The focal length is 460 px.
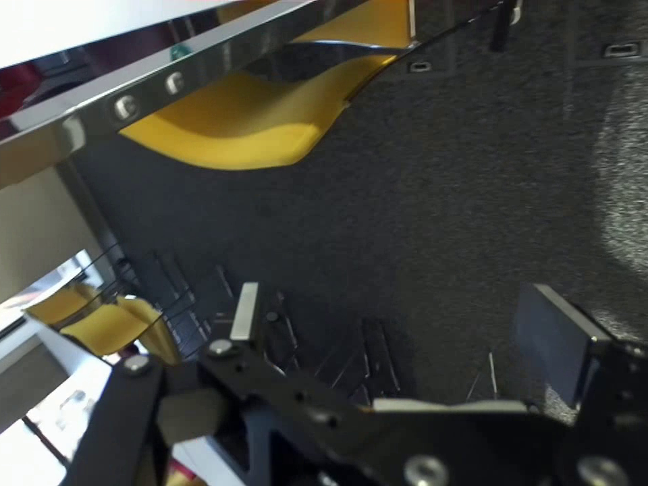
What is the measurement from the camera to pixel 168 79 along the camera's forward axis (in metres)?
0.30

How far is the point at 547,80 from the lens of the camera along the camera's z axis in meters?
1.11

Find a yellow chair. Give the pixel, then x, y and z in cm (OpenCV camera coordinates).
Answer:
(229, 129), at (-15.5, -18.7, 75.0)

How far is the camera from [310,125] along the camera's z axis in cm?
63.3

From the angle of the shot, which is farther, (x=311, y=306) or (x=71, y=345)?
(x=71, y=345)

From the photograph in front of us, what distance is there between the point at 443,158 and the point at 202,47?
3.783 feet

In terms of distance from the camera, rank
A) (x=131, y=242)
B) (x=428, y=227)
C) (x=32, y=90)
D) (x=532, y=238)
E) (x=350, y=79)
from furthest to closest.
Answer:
(x=131, y=242) → (x=32, y=90) → (x=428, y=227) → (x=532, y=238) → (x=350, y=79)

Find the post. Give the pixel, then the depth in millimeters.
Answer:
[175, 83], 307 millimeters

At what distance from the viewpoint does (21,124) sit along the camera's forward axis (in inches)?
9.71

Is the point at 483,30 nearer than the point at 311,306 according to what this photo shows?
Yes

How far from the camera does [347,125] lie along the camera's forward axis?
1509 millimetres

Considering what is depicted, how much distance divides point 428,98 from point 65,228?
3055 mm

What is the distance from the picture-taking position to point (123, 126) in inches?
11.31

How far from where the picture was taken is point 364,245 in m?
1.79

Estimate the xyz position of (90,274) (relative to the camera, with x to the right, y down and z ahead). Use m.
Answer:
(-1.874, 0.251, 3.597)

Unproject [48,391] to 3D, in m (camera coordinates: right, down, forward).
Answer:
(-2.031, 1.095, 3.300)

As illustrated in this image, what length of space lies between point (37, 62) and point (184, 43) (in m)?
1.69

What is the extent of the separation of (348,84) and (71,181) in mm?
3082

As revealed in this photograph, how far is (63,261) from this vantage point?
3.39 m
